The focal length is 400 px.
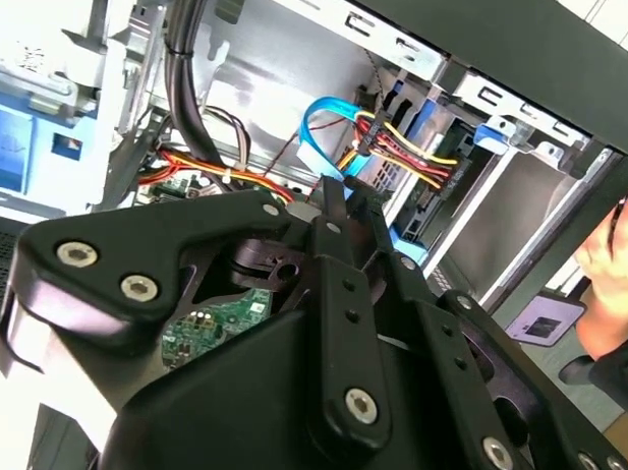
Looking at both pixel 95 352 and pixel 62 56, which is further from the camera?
pixel 62 56

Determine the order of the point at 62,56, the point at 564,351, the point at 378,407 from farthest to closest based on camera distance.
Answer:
the point at 564,351
the point at 62,56
the point at 378,407

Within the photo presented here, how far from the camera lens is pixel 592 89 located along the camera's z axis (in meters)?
0.18

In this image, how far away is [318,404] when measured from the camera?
0.205 ft

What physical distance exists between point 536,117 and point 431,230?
0.08 meters

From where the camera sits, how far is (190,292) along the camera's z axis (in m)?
0.09

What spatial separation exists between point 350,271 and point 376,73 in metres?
0.27

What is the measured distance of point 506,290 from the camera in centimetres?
24.6

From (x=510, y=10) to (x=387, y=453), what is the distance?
0.17 meters

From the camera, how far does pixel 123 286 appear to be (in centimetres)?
6.8

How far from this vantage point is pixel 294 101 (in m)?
0.34

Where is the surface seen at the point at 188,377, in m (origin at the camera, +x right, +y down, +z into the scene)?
(-0.020, 0.022, 0.063)

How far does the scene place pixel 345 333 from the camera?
0.08 meters

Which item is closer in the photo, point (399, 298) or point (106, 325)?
point (106, 325)

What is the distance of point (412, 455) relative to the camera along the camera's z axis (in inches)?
2.64

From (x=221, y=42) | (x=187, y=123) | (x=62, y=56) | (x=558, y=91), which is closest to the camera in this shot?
(x=62, y=56)

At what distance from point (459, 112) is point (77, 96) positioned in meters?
0.18

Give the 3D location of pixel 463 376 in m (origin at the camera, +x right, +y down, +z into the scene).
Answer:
(0.030, 0.028, 0.079)

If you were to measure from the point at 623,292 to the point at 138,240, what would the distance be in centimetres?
54.5

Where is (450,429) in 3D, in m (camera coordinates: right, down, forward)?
(0.024, 0.034, 0.069)

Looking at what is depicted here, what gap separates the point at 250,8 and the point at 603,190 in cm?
26.0

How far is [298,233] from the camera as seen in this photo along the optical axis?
0.12m
